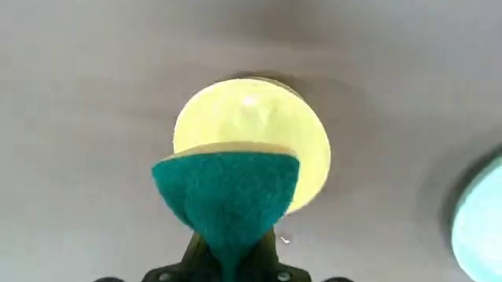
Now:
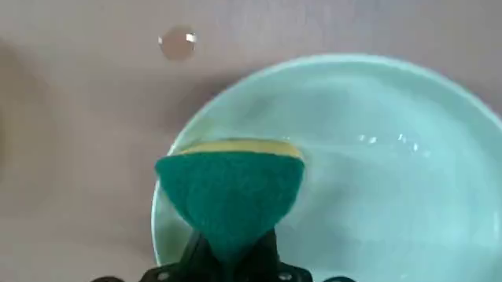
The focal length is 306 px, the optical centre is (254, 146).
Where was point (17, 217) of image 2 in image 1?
[327, 199]
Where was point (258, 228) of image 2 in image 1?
moved
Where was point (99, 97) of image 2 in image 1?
[425, 127]
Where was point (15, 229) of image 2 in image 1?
[323, 206]
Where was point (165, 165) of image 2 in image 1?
moved
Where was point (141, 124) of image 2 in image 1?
[452, 145]
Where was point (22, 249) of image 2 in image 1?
[324, 218]
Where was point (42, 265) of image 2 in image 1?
[336, 228]
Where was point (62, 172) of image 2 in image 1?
[376, 172]
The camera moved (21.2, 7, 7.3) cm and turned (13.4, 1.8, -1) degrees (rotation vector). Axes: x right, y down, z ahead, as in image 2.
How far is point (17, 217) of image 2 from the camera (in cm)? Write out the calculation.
Match in image 1: (327, 199)
Lens distortion: small
Corrected for the turn = (327, 199) rotated by (-13.4, -1.8, 1) degrees = (320, 278)
Parallax in x = 320 - 17 = 303 px
Pixels from centre = 320 - 254 = 66 px
Depth = (focal length · move right - pixels from centre · move ahead) / parallax = (306 · 21.2 - 66 · 7.3) / 303 = (6487.2 - 481.8) / 303 = 6005.4 / 303 = 19.8 cm
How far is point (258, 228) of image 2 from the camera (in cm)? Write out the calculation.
Match in image 1: it moved, so can't triangulate
Estimated depth ≈ 12.2 cm
